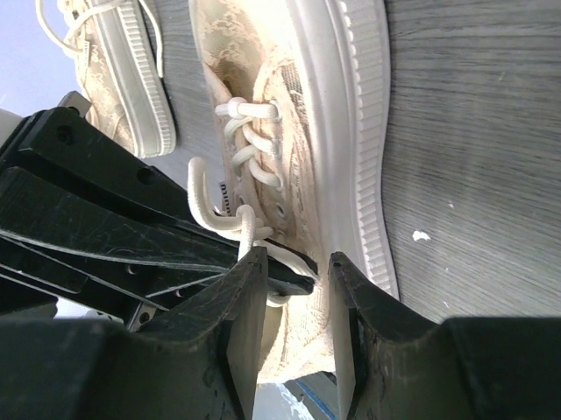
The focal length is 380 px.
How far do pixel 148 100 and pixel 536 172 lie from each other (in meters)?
0.367

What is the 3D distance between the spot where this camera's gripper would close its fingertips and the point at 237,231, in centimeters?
2.6

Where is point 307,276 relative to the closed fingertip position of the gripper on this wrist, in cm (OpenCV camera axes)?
(0.5, 1.1, 1.1)

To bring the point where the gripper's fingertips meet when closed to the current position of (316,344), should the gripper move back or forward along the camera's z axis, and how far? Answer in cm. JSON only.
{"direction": "forward", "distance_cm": 4.0}

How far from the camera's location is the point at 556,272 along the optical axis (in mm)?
129

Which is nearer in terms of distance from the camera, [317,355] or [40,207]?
[40,207]

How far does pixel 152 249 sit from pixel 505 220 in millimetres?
135

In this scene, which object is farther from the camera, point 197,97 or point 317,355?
point 197,97

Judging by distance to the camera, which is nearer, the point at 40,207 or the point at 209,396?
the point at 209,396

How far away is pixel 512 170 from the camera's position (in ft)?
0.422

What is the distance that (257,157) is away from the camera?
17.1cm

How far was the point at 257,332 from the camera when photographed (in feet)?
0.386

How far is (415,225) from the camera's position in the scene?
0.179 m

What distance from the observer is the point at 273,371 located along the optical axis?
7.74 inches

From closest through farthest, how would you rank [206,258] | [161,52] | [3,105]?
[206,258]
[161,52]
[3,105]

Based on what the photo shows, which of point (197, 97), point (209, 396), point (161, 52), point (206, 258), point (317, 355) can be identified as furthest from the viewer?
point (161, 52)

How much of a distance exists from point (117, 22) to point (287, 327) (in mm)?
334

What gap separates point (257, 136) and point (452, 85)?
80 millimetres

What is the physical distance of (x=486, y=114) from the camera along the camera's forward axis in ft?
0.422

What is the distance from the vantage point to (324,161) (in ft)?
0.500

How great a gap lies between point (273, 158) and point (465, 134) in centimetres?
7.7

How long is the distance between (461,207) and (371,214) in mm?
45

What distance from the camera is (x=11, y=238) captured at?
0.462ft

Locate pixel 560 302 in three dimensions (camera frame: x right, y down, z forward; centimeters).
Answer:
(10.3, 3.4, 13.2)

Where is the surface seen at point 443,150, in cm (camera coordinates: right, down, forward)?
(6.6, -2.4, 15.0)

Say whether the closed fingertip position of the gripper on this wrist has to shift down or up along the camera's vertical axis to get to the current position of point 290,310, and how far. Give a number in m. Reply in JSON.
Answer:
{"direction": "down", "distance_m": 0.030}

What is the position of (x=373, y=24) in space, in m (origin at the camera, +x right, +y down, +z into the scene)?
(0.035, -0.070, 0.141)
